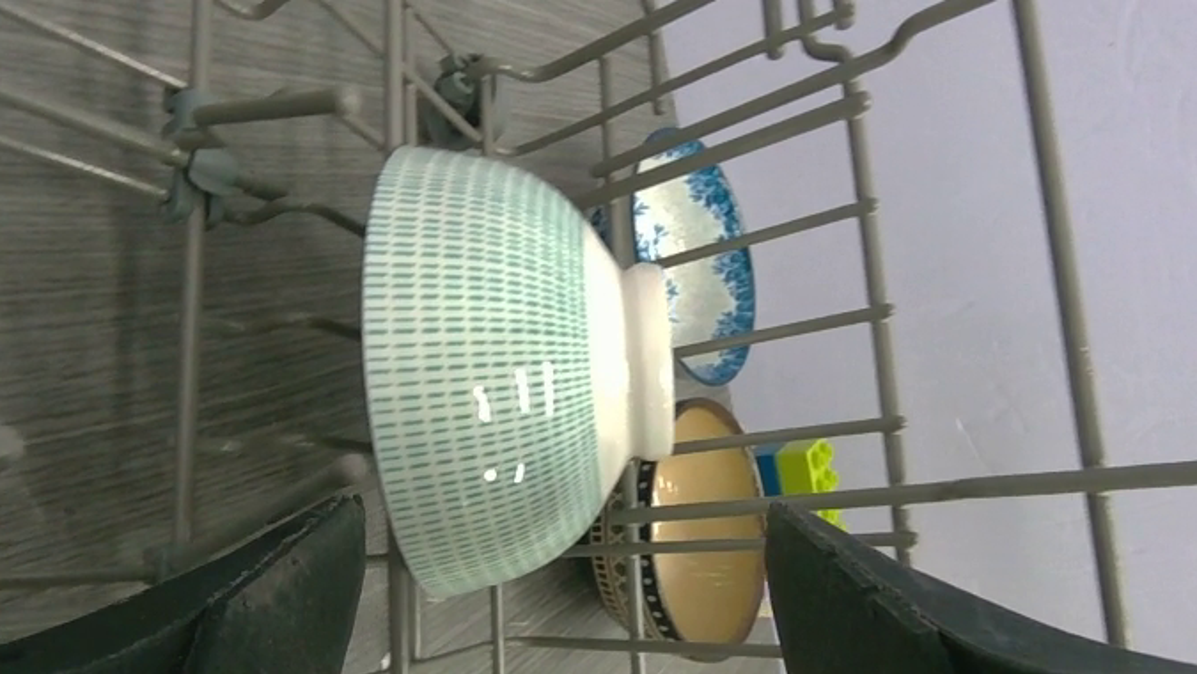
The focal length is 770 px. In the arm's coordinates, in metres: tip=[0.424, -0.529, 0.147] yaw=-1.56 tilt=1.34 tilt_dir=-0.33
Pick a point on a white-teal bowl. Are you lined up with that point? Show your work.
White-teal bowl: pixel (516, 332)
Where the gripper would land if lowered vertically: (516, 527)
Offset right in the image ≈ -0.015 m
Offset up in the image ≈ 0.035 m
Image right, in the arm's axes = (cos(yaw), sin(yaw)) = (cos(-1.56), sin(-1.56)) = (0.011, -1.000)
Image up, in the arm's axes = (-sin(yaw), cos(yaw)) = (1.000, 0.011)
Move = offset right × image right + offset up × image up = -0.015 × (0.011, -1.000) + 0.035 × (1.000, 0.011) = (0.035, 0.015) m
New position = tip + move = (0.424, -0.529) + (0.035, 0.015) = (0.459, -0.514) m
Length of the move = √(0.035² + 0.015²) = 0.038 m
Lined up (within 0.02 m)? 0.038 ≥ 0.02, so no
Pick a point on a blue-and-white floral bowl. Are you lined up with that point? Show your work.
Blue-and-white floral bowl: pixel (688, 220)
Where the gripper would land if lowered vertically: (516, 527)
Offset right in the image ≈ 0.195 m
Offset up in the image ≈ 0.189 m
Image right, in the arm's axes = (cos(yaw), sin(yaw)) = (cos(-1.56), sin(-1.56)) = (0.011, -1.000)
Image up, in the arm's axes = (-sin(yaw), cos(yaw)) = (1.000, 0.011)
Move = offset right × image right + offset up × image up = 0.195 × (0.011, -1.000) + 0.189 × (1.000, 0.011) = (0.191, -0.193) m
New position = tip + move = (0.424, -0.529) + (0.191, -0.193) = (0.615, -0.722) m
Length of the move = √(0.191² + (-0.193)²) = 0.272 m
Lined up (within 0.02 m)? 0.272 ≥ 0.02, so no
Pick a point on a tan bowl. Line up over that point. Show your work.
Tan bowl: pixel (704, 586)
Where the gripper would land if lowered vertically: (516, 527)
Offset right in the image ≈ 0.188 m
Offset up in the image ≈ 0.005 m, after correcting for the viewing angle (in raw pixels, the point is below the landing spot)
Image right, in the arm's axes = (cos(yaw), sin(yaw)) = (cos(-1.56), sin(-1.56)) = (0.011, -1.000)
Image up, in the arm's axes = (-sin(yaw), cos(yaw)) = (1.000, 0.011)
Move = offset right × image right + offset up × image up = 0.188 × (0.011, -1.000) + 0.005 × (1.000, 0.011) = (0.007, -0.188) m
New position = tip + move = (0.424, -0.529) + (0.007, -0.188) = (0.431, -0.717) m
Length of the move = √(0.007² + (-0.188)²) = 0.188 m
Lined up before the move (within 0.02 m)? 0.188 ≥ 0.02, so no
